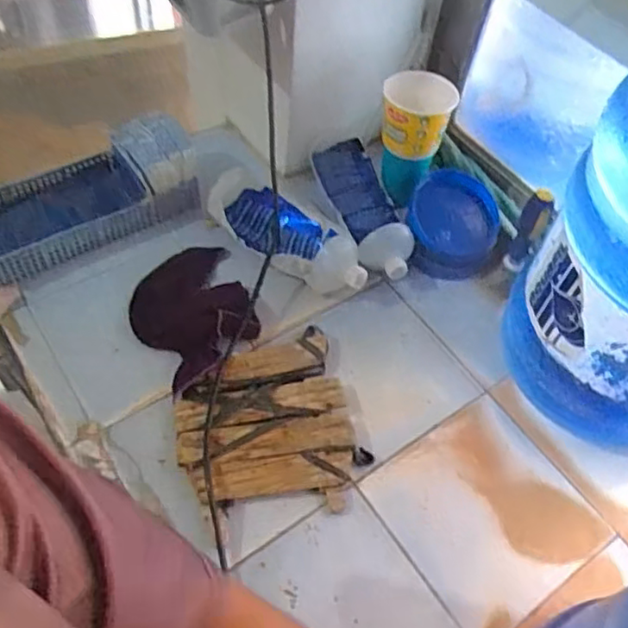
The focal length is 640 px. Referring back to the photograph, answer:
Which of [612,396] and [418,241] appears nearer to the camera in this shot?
[612,396]

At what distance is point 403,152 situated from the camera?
83.5cm

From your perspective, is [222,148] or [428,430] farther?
[222,148]

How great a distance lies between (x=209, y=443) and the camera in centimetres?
68.0

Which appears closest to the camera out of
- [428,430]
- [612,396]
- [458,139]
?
[612,396]

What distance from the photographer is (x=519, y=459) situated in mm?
721

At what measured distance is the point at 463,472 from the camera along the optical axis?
0.707 m

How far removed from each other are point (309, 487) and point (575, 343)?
308mm

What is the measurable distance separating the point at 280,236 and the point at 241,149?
19.1cm

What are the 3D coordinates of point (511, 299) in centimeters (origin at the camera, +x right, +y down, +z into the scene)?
(24.0, -1.7, 76.6)

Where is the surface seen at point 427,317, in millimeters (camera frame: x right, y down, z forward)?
(148, 4, 829)

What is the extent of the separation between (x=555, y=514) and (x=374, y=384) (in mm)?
241

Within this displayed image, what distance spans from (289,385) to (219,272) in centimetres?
18.4

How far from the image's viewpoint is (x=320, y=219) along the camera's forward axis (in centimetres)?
83.9

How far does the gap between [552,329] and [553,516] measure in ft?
0.679

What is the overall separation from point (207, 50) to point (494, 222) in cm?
53.5

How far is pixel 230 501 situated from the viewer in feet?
2.151

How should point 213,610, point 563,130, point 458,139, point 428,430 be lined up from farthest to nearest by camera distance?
1. point 458,139
2. point 563,130
3. point 428,430
4. point 213,610

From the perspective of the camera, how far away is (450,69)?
91.2cm

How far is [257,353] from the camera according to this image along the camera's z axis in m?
0.752

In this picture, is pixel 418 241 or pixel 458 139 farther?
pixel 458 139

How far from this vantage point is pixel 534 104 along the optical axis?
0.844m

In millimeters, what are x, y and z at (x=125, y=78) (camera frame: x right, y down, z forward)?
(-334, -419, 1132)
